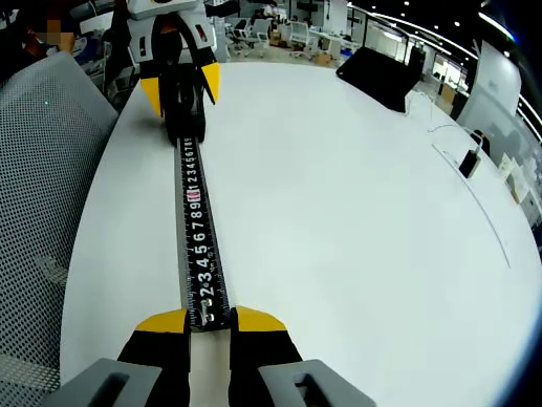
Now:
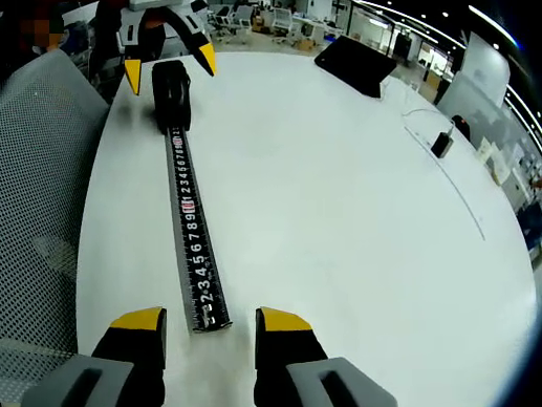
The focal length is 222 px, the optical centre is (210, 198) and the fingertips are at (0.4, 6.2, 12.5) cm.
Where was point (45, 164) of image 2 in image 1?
[43, 172]
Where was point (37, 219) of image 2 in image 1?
[32, 230]
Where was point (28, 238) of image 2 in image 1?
[22, 249]
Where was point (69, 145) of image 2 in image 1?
[71, 154]
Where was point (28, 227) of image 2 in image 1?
[22, 237]
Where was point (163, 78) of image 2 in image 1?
[172, 83]
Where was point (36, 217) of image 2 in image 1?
[31, 228]
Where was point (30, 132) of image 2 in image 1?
[29, 139]
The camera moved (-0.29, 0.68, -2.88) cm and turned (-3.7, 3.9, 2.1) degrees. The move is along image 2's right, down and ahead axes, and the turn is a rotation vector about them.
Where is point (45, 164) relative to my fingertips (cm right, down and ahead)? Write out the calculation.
Same point in image 1: (43, 172)
Lens distortion: large, but it mostly cancels out here
With the camera's turn undone = (43, 172) rotated by (3.7, -3.9, -2.1) degrees = (15, 162)
Parallax in x = 15 − 45 = -30 px
Pixels from centre = 15 − 210 = -195 px
Depth = (focal length × move right − pixels from centre × move ahead) / parallax = (222 × (-0.29) − (-195) × (-2.88)) / (-30) = (-64.38 − 561.6) / (-30) = -625.98 / (-30) = 20.9 cm
Right of the camera ≈ -19.6 cm
Down from the camera ≈ -4.1 cm
Offset = (right, down, depth) − fingertips = (-19.6, -4.1, 20.9) − (0.4, 6.2, 12.5) = (-20.0, -10.3, 8.4) cm
Between the fingers? no
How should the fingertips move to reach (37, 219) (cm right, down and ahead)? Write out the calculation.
Same point in image 1: (32, 230)
Lens distortion: too large to triangulate
Depth by eye ≈ 17.3 cm
Right of the camera ≈ -17.4 cm
Down from the camera ≈ 2.1 cm
Offset = (right, down, depth) − fingertips = (-17.4, 2.1, 17.3) − (0.4, 6.2, 12.5) = (-17.8, -4.1, 4.8) cm
Between the fingers? no
